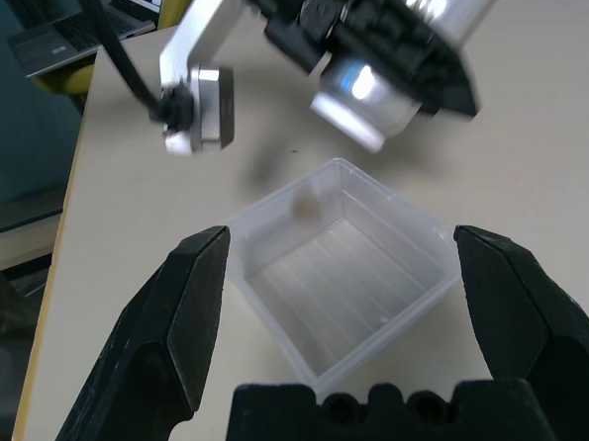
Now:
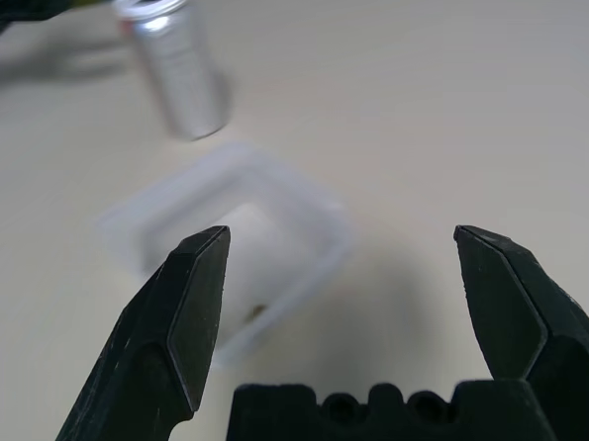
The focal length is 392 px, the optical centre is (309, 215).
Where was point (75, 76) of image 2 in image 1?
hidden
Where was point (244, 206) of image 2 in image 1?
[343, 222]
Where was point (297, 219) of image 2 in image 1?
[400, 240]
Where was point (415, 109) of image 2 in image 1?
[531, 123]
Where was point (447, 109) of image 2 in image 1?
[571, 124]
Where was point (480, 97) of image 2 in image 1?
out of view
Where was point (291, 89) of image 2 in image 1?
hidden
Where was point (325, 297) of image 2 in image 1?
[429, 328]
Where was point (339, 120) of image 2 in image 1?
[444, 133]
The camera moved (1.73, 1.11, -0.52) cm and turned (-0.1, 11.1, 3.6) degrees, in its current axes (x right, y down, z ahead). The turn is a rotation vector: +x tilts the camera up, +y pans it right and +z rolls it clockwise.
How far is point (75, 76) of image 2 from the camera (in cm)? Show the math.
In image 1: hidden, so can't triangulate
Depth by eye ≈ 47.4 cm
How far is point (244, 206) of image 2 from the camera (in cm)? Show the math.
In image 1: (343, 222)
Lens distortion: small
Without the rotation = (343, 222) rotated by (0.1, -11.1, -3.6) degrees = (267, 222)
Shift in x = 267 - 244 = 23 px
Pixels from centre = 267 - 309 = -42 px
Depth = (focal length · move right - pixels from centre · move ahead) / shift = (392 · 1.73 - (-42) · (-0.52)) / 23 = (678.16 - 21.84) / 23 = 656.32 / 23 = 28.5 cm
